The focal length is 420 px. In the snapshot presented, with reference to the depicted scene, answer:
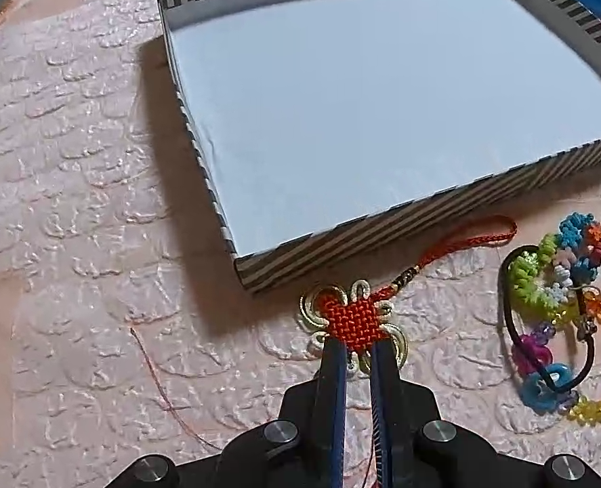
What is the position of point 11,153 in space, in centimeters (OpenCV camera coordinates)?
(-19.7, -6.1, 22.7)

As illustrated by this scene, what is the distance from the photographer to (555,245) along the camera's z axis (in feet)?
0.604

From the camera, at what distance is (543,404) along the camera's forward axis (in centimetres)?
15.4

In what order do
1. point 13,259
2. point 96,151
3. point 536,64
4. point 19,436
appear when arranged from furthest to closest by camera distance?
point 536,64 > point 96,151 > point 13,259 > point 19,436

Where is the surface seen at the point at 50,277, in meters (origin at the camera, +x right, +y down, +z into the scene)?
(-0.129, 0.016, 0.187)

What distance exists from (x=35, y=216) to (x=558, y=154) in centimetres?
27.9

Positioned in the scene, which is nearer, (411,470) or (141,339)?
(411,470)

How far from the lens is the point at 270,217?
198 millimetres

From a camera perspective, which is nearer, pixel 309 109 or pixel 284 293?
pixel 284 293

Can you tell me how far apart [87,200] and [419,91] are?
204mm

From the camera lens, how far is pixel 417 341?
172 mm

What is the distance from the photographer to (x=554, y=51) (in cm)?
27.3

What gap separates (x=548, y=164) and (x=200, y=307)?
0.179 m

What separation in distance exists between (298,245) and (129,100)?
6.62 inches

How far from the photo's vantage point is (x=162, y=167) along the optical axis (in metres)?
0.216

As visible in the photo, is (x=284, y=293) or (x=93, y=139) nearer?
(x=284, y=293)

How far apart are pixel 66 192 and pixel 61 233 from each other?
0.087ft

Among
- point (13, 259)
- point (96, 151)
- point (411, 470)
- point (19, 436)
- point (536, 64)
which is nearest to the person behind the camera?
point (411, 470)

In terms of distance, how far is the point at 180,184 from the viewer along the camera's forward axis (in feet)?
0.690

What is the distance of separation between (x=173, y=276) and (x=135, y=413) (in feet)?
0.212

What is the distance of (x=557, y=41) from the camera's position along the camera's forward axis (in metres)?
0.282

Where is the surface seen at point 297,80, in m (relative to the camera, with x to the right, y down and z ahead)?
(-0.004, -0.100, 0.242)

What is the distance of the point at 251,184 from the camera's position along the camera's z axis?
0.679ft
